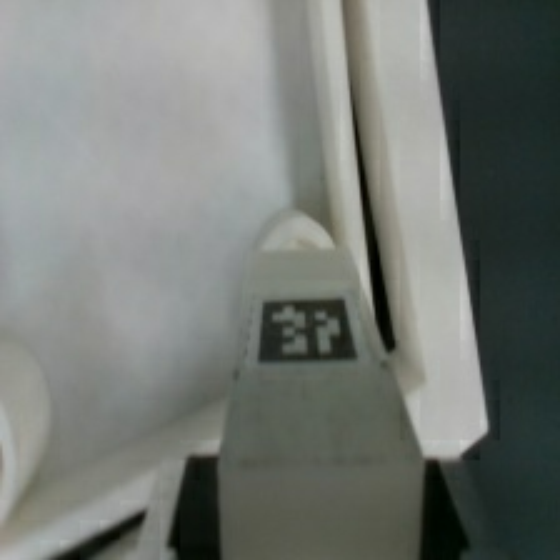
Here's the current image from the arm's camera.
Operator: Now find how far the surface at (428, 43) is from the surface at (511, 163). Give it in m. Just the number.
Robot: 0.06
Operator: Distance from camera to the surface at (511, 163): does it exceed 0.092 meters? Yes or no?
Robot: Yes.
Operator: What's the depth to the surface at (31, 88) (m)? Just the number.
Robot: 0.15
